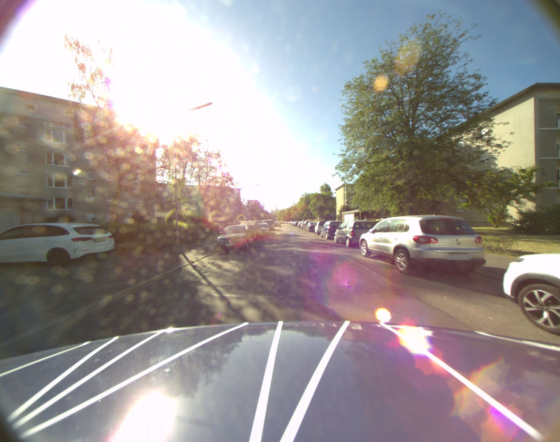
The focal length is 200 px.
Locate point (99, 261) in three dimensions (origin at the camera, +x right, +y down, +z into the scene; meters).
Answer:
(-7.70, 1.63, 8.35)

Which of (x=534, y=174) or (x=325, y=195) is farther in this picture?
(x=325, y=195)

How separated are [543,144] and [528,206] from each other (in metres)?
5.81

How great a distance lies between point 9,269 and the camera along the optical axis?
7.20 meters

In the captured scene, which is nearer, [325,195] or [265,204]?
[325,195]

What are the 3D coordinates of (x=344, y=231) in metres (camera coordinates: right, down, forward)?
(3.83, 0.52, 11.91)

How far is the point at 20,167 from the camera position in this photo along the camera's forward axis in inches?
866

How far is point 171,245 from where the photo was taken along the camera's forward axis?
1172 centimetres

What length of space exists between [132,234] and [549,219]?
2502cm

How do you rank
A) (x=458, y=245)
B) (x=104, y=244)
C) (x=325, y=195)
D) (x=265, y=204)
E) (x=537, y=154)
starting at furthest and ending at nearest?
1. (x=265, y=204)
2. (x=325, y=195)
3. (x=537, y=154)
4. (x=104, y=244)
5. (x=458, y=245)

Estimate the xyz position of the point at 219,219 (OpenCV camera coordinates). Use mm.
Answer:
(-7438, -436, 23736)

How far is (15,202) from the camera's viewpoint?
8385mm

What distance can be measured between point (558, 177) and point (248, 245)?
94.1 ft

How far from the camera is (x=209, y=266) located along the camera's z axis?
7.84 meters

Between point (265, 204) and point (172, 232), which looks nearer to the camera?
point (172, 232)

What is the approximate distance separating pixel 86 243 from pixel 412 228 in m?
11.0

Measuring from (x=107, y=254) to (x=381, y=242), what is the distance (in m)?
10.6

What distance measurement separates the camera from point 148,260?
8.62 m

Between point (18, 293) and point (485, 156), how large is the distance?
3594 centimetres

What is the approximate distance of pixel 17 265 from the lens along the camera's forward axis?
6.83 meters

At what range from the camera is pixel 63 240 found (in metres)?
6.97

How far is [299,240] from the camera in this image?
621 inches

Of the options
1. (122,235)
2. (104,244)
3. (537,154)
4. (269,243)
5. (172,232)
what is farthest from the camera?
(537,154)
